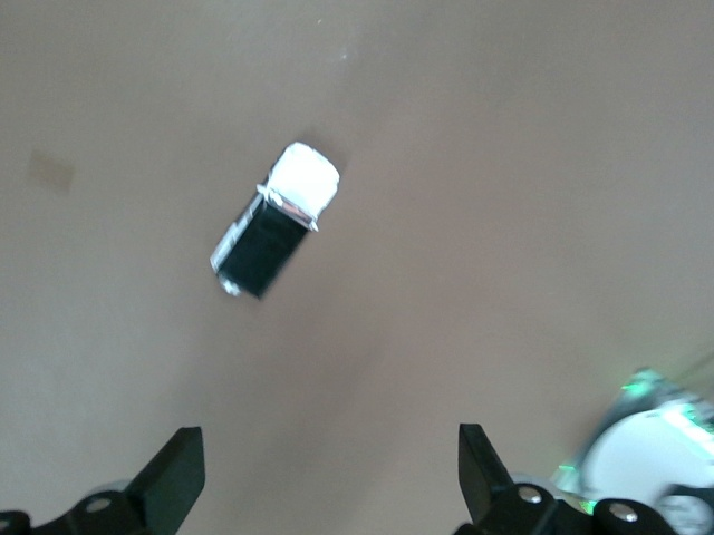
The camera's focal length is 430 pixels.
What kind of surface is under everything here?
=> A plain, smooth greyish-beige surface
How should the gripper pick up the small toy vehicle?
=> Grip it gently by its two long sides
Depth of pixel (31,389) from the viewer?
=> 369 mm
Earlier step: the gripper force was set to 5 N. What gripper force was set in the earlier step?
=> The gripper force was set to 5 N.
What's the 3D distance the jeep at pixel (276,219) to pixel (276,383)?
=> 170 mm
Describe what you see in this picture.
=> A small white and black toy vehicle sits on a plain greyish-beige surface, with dark gripper fingers at the bottom edge and a white and grey object with green lights at the lower right.
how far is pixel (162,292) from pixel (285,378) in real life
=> 139 mm
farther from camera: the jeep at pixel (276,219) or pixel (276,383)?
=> pixel (276,383)
